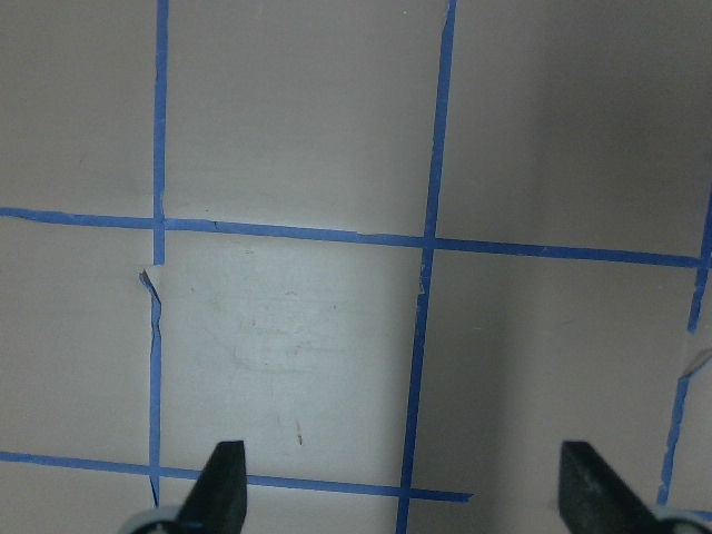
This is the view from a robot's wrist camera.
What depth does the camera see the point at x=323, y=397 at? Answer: 48.0 centimetres
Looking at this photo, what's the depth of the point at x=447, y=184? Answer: 44.8 centimetres
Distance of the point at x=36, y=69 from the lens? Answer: 44.5 centimetres
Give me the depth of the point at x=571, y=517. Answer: 13.7 centimetres
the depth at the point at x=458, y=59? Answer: 43.2 centimetres
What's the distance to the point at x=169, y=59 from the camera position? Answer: 44.0 centimetres
